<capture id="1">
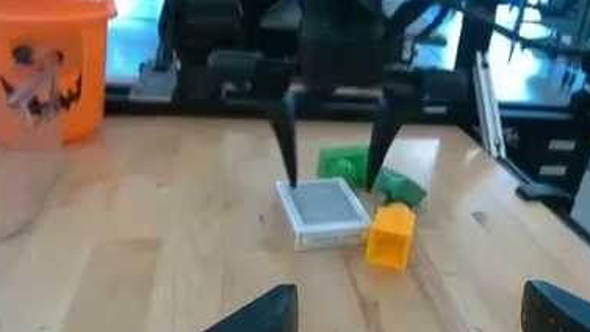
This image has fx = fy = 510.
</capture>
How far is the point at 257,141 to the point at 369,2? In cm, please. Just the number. 30.2
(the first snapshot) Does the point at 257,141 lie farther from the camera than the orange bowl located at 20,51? yes
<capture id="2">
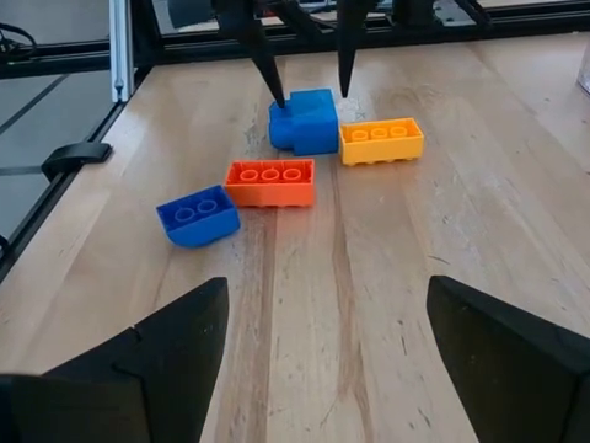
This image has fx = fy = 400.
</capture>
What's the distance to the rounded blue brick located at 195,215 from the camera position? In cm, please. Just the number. 26.8
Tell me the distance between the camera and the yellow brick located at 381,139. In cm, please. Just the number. 32.3
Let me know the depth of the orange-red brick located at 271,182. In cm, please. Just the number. 28.8
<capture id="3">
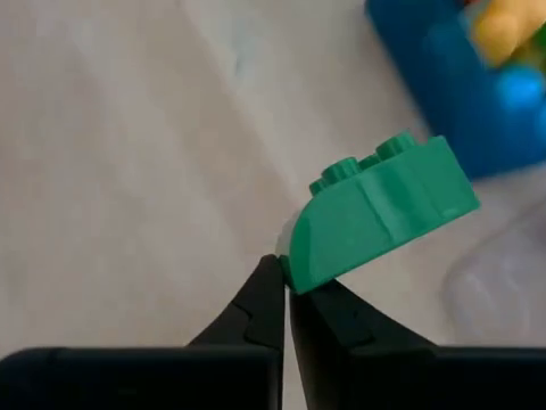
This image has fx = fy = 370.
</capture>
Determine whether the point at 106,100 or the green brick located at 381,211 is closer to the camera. green brick located at 381,211
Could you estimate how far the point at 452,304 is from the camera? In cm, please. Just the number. 24.5
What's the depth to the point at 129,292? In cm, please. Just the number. 19.4
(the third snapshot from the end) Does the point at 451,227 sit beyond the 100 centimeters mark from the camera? no
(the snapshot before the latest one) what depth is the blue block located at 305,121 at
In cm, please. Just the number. 33.2
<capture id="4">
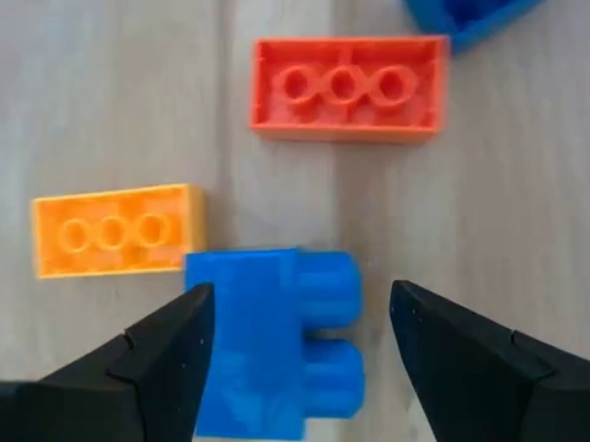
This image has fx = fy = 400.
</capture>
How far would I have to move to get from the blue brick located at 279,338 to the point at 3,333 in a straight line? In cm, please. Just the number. 14.2
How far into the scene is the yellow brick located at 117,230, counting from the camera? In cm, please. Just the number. 14.9
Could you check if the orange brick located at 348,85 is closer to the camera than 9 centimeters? no
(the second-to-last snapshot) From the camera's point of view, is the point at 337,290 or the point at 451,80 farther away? point at 451,80
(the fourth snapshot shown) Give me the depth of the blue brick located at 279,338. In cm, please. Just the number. 13.0
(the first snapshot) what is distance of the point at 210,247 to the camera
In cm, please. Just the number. 40.4
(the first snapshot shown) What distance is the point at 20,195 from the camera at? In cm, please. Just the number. 46.3
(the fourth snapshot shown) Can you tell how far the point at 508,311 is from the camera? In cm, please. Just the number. 15.4
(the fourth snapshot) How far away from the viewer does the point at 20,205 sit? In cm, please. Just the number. 17.5
